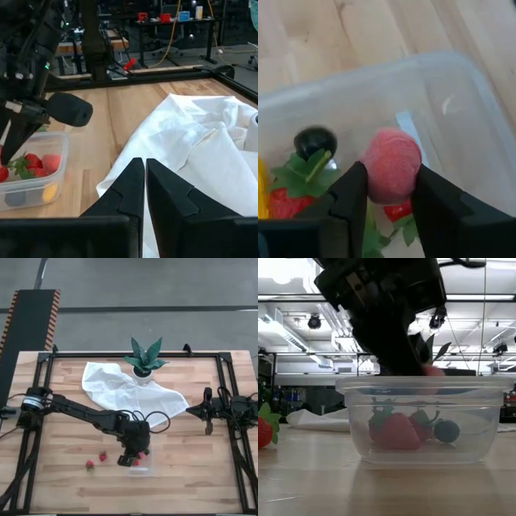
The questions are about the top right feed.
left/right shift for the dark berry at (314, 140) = 4.0 cm to the left
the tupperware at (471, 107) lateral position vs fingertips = 7.9 cm to the right
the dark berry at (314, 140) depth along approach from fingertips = 3.1 cm
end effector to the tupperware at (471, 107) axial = 9.4 cm
